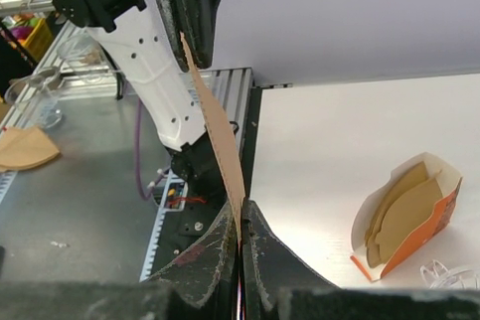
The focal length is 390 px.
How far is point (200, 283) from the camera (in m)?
0.074
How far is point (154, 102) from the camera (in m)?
0.507
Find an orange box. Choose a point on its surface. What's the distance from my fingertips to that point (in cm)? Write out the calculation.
Where the fingertips would meet: at (241, 209), depth: about 14.9 cm
Orange box: at (411, 208), depth: about 50.5 cm
Forward = object depth - fingertip depth = 50.5 - 14.9 = 35.6 cm
Right of the fingertips: about 21.3 cm
Down from the fingertips: about 4.7 cm
Total distance = sqrt(forward^2 + right^2 + down^2) = sqrt(35.6^2 + 21.3^2 + 4.7^2) = 41.8 cm
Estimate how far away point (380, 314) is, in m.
0.032
